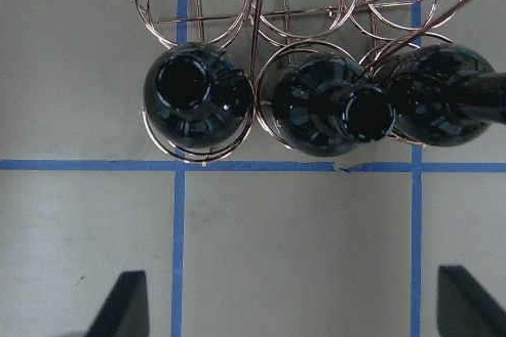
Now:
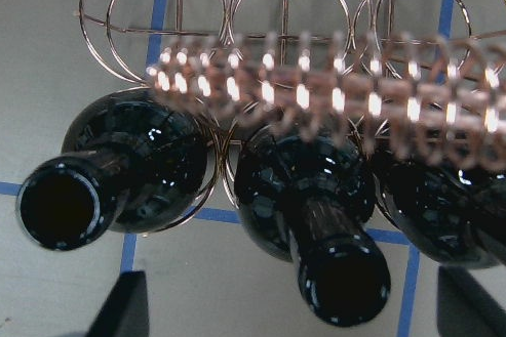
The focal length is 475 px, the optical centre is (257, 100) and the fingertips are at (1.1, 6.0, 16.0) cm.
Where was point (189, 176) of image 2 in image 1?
[239, 103]
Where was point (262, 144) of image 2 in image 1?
[288, 75]
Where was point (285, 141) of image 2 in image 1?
[305, 67]
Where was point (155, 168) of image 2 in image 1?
[218, 91]
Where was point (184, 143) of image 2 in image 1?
[234, 78]
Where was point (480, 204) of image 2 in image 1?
[452, 85]
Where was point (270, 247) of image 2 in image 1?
[308, 146]
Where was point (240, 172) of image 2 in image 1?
[275, 97]
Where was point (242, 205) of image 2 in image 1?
[282, 121]
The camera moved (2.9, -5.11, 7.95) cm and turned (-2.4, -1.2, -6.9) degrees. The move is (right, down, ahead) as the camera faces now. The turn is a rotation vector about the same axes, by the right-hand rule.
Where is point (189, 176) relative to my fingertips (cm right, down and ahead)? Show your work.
Match in image 1: (239, 103)
Lens distortion: small
Without the rotation = (239, 103) rotated by (2.4, 1.2, 6.9) degrees = (250, 82)
Shift in y = 82 - 176 = -94 px
Pixels from centre = 82 - 100 = -18 px
Depth = (focal length × move down - pixels from centre × move ahead) / shift = (475 × (-5.11) - (-18) × 7.95) / (-94) = (-2427.25 - (-143.1)) / (-94) = -2284.15 / (-94) = 24.3 cm
Right of the camera = (x - centre x) × depth / focal length = (189 - 257) × 24.3 / 475 = -3.5 cm
Down from the camera = (y - centre y) × depth / focal length = (176 - 100) × 24.3 / 475 = 3.9 cm
Offset = (right, down, depth) - fingertips = (-3.5, 3.9, 24.3) - (1.1, 6.0, 16.0) = (-4.6, -2.1, 8.3) cm
Between the fingers? no
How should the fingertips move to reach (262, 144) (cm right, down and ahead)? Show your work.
Match in image 1: (288, 75)
Lens distortion: small
Without the rotation = (288, 75) rotated by (2.4, 1.2, 6.9) degrees = (302, 60)
Shift in y = 60 - 144 = -84 px
Pixels from centre = 60 - 100 = -40 px
Depth = (focal length × move down - pixels from centre × move ahead) / shift = (475 × (-5.11) - (-40) × 7.95) / (-84) = (-2427.25 - (-318)) / (-84) = -2109.25 / (-84) = 25.1 cm
Right of the camera = (x - centre x) × depth / focal length = (262 - 257) × 25.1 / 475 = 0.3 cm
Down from the camera = (y - centre y) × depth / focal length = (144 - 100) × 25.1 / 475 = 2.3 cm
Offset = (right, down, depth) - fingertips = (0.3, 2.3, 25.1) - (1.1, 6.0, 16.0) = (-0.8, -3.7, 9.1) cm
Between the fingers? no
